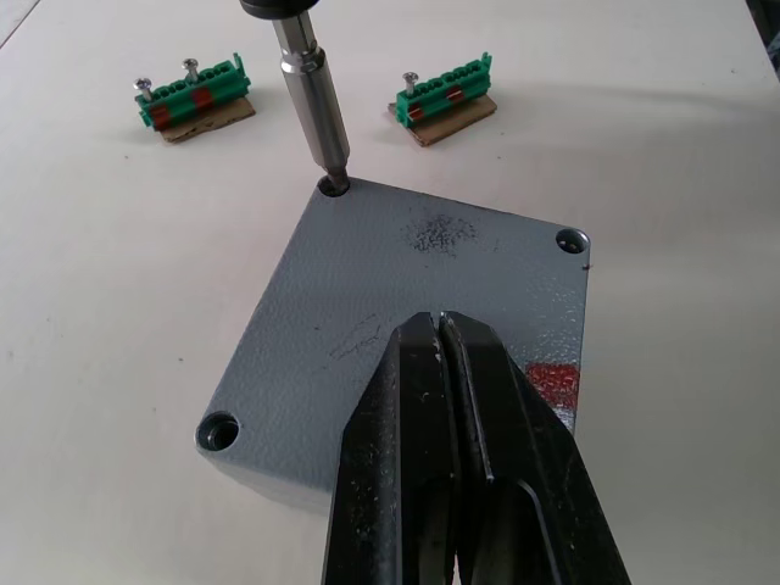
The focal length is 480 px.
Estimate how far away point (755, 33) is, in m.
0.257
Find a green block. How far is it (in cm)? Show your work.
Position in the image: (179, 100)
Edge pixels: (141, 117), (244, 72)
Span in the image = sqrt((244 - 141)^2 + (117 - 72)^2) = 112 px
True span ≈ 4.8 cm
Depth = focal length * true span / span in the image = 480 * 4.8 / 112 = 20.6 cm
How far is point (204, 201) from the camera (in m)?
0.194
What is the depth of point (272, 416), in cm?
9.5
